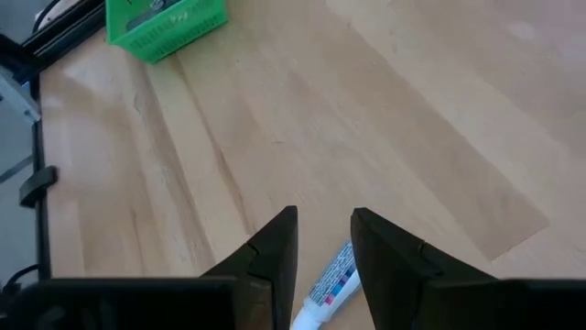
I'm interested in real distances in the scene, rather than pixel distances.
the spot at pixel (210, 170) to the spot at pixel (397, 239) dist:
26 centimetres
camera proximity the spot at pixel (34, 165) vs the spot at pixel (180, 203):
the spot at pixel (180, 203)
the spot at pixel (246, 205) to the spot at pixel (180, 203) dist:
8 centimetres
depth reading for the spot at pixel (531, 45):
25 centimetres
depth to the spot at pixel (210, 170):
31 centimetres
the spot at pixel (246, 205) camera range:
28 centimetres
